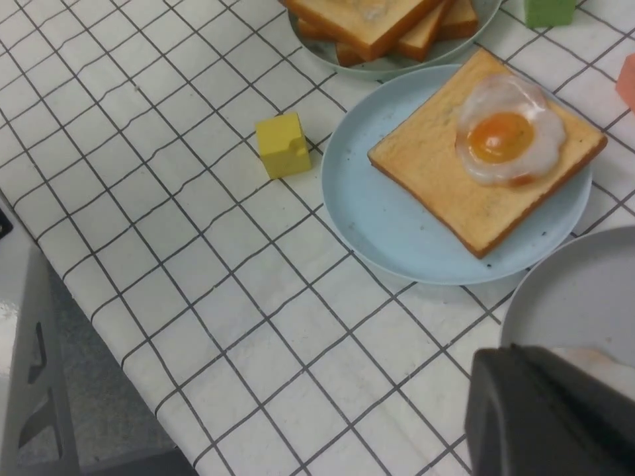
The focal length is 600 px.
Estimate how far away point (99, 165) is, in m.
0.541
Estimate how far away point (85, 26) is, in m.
0.632
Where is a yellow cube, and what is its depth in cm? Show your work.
Location: (284, 143)
Edges: (274, 117), (290, 175)
Size in pixels = √((290 − 274)² + (175 − 117)²) = 60 px
True size ≈ 4.8 cm
Depth = focal length × true size / size in pixels = 600 × 4.8 / 60 = 48.0 cm
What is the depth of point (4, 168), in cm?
56.7
